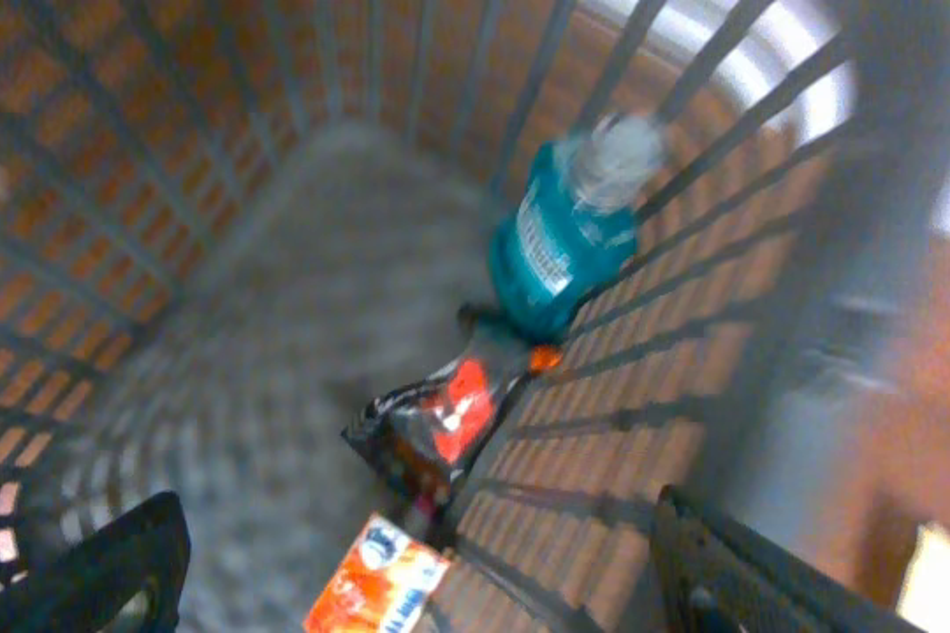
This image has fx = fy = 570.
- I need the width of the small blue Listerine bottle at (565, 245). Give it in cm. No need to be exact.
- Approximately 6 centimeters.
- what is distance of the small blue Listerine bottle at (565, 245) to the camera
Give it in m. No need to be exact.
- I'd say 0.28 meters.
